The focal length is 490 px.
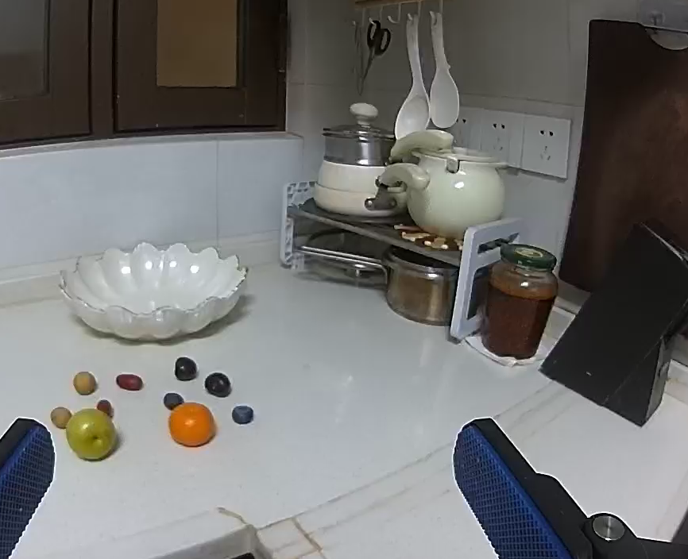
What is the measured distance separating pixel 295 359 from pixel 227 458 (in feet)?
0.691

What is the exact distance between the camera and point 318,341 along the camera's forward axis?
2.238 feet

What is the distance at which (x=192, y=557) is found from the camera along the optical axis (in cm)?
33.1

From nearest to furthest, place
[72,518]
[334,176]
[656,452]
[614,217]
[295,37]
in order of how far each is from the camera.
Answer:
[72,518] → [656,452] → [614,217] → [334,176] → [295,37]

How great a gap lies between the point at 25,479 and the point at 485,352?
661 mm

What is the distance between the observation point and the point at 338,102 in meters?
0.969

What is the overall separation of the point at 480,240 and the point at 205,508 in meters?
0.478

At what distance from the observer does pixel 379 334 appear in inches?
28.08

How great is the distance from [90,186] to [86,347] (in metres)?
0.291

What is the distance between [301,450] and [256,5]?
2.716 feet

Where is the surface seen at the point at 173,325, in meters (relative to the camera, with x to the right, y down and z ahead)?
(-0.217, 0.059, 0.598)

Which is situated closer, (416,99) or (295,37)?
(416,99)

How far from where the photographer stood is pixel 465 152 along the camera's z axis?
714mm

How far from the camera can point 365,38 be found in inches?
32.62

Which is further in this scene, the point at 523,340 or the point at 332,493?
the point at 523,340

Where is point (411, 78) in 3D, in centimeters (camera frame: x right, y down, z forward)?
(12.3, -33.5, 77.4)

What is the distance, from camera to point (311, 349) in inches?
25.68

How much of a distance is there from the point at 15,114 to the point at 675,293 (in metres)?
0.988

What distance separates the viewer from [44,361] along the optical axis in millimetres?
538

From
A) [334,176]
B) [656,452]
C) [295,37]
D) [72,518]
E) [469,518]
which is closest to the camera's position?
[72,518]

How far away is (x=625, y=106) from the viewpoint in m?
0.569

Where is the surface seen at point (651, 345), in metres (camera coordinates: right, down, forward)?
(0.371, 0.076, 0.496)

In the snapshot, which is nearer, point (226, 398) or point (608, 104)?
point (226, 398)
